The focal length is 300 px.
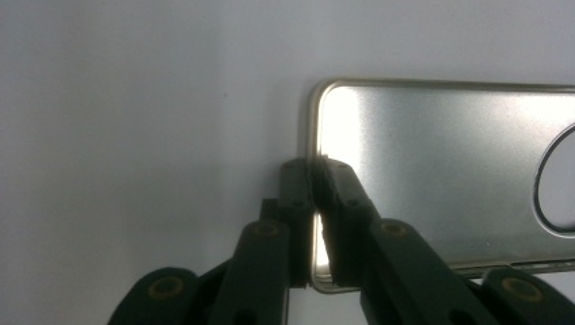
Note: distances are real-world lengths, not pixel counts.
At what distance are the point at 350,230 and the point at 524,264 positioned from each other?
0.125 meters

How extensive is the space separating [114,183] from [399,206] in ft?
0.355

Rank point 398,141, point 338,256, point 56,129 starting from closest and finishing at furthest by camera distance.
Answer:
point 338,256 < point 56,129 < point 398,141

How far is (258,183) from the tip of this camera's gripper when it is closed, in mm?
20

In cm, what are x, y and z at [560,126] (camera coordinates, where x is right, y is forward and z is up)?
(12.1, 13.0, 1.6)

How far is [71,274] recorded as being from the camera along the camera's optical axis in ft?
0.337

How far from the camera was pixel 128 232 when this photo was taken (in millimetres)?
103

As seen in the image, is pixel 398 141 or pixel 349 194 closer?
pixel 349 194

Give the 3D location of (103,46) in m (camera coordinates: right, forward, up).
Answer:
(-0.055, 0.088, 0.035)

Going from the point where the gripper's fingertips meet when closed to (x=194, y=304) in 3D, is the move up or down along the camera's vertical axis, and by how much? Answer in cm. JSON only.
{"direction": "down", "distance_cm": 1.6}

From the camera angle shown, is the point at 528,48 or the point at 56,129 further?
the point at 528,48

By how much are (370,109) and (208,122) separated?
0.059 m

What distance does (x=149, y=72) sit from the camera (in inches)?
3.65

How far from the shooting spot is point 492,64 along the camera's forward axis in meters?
0.116

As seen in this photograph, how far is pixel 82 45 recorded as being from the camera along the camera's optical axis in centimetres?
8.7

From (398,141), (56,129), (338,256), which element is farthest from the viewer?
(398,141)

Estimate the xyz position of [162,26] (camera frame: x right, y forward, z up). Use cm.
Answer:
(-3.8, 9.0, 4.2)

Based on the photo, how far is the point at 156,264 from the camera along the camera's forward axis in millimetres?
108

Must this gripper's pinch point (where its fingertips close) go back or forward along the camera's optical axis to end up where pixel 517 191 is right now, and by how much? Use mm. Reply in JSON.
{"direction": "forward", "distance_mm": 21}

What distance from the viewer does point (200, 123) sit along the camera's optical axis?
99mm

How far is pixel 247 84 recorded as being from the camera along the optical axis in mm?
99

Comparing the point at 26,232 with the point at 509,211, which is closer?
the point at 26,232

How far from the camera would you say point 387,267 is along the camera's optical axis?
0.181ft

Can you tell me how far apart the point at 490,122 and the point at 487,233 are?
48 mm

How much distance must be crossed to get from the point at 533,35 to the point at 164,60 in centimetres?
14.0

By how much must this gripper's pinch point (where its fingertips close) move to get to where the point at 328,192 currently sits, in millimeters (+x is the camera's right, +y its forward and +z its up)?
(2, -34, -2)

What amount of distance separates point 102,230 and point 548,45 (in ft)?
0.607
